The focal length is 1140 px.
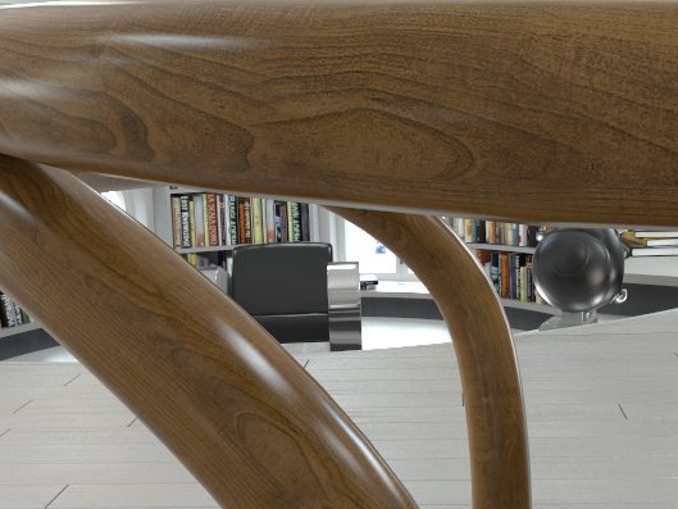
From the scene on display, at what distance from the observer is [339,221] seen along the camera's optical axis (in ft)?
26.3

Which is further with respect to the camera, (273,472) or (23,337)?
(23,337)

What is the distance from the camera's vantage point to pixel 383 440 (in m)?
2.40

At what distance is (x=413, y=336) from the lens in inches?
270

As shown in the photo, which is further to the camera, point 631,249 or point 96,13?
point 631,249

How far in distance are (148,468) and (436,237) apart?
180cm

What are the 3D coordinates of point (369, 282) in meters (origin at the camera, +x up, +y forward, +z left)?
(-0.19, 7.60, -0.21)

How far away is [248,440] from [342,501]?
0.02 metres

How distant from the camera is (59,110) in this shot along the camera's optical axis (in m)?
0.20

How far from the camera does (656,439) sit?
232 cm

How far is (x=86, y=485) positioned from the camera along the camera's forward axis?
2185 mm

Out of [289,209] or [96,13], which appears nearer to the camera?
[96,13]

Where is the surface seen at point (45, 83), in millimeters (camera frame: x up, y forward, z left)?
(29, 197, 50)

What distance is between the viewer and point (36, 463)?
2339 millimetres

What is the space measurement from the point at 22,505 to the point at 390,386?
1.05 metres

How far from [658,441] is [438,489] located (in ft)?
1.71

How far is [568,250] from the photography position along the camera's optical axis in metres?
3.99

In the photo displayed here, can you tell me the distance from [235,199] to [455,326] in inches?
276

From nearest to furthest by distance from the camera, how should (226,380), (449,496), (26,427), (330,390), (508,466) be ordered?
(226,380) < (508,466) < (449,496) < (26,427) < (330,390)

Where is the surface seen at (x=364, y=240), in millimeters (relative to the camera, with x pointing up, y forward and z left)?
(376, 30474, -693)

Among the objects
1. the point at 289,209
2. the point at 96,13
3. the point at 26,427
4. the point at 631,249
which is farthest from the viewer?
the point at 289,209

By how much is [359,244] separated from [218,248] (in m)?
23.0

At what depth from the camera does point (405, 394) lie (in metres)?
2.77
